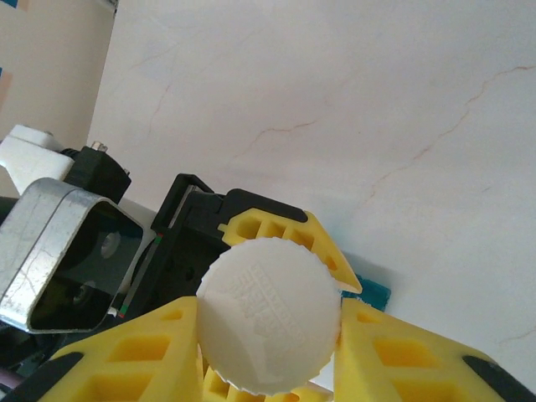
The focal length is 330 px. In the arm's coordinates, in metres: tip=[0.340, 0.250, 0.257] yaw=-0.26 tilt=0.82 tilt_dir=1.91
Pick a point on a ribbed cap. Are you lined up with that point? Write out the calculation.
Ribbed cap: at (268, 322)
Going straight down, the gripper lands at: (270, 318)
Error right in the image ~ 0.005 m
Error up in the image ~ 0.001 m
Image right, in the arm's axes = (cos(yaw), sin(yaw)) = (cos(-0.26), sin(-0.26)) = (0.966, -0.257)
Image up, in the arm's axes = (-sin(yaw), cos(yaw)) = (0.257, 0.966)
Move = error right * image right + error up * image up = 0.005 * (0.966, -0.257) + 0.001 * (0.257, 0.966) = (0.005, 0.000) m
Target = tip + move = (0.340, 0.250) + (0.005, 0.000) = (0.345, 0.250) m
Distance to move = sqrt(0.005**2 + 0.000**2) = 0.005 m
Lined up (within 0.02 m)? 0.005 < 0.02, so yes
